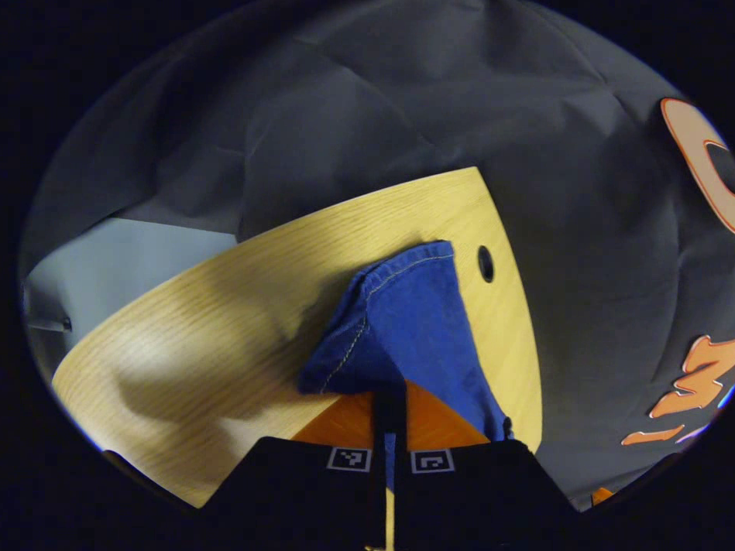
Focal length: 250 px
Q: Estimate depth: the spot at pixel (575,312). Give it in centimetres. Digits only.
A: 37.3
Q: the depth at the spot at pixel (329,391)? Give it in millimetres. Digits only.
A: 124
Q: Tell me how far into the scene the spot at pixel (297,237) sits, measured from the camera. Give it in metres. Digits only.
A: 0.146
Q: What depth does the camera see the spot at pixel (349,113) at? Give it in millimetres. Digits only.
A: 361
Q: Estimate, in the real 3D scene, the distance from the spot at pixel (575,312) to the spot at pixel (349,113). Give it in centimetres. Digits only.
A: 62.8
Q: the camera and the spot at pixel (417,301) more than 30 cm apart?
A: no
